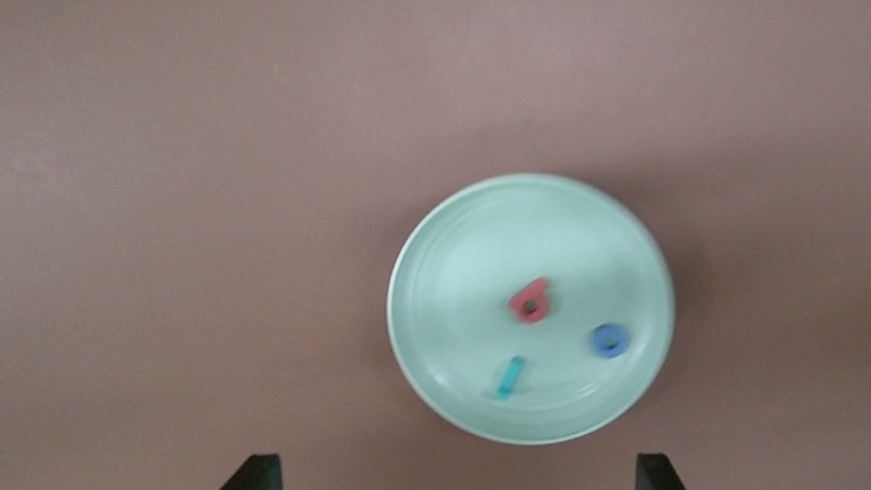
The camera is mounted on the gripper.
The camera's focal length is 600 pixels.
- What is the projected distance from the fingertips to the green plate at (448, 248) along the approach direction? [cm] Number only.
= 26.7
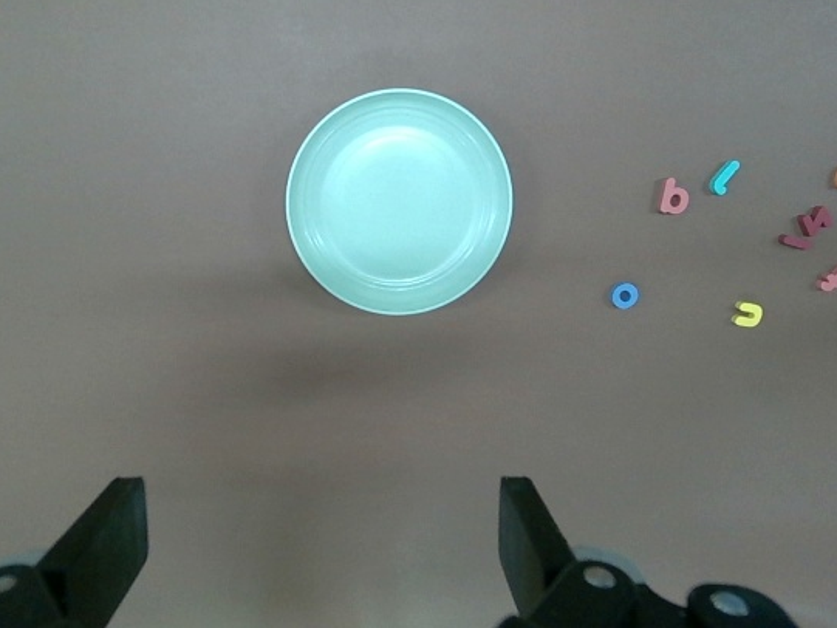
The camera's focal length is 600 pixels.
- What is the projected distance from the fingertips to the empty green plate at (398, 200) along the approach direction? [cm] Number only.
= 38.6
